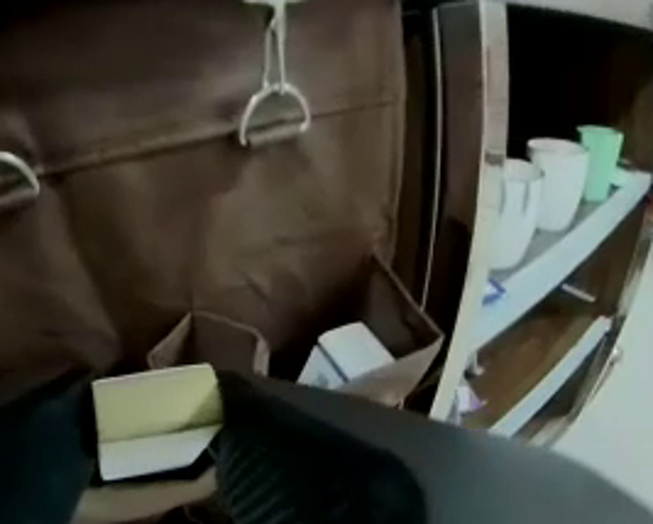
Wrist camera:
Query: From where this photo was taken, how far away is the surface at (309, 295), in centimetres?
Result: approximately 20.1 cm
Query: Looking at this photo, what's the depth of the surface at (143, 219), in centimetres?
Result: approximately 12.4 cm
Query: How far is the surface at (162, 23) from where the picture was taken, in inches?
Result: approximately 3.7 in
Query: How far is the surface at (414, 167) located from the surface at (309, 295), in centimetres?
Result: approximately 8.8 cm
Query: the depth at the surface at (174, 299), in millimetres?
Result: approximately 152 mm
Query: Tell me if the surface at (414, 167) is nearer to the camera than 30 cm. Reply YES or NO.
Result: YES
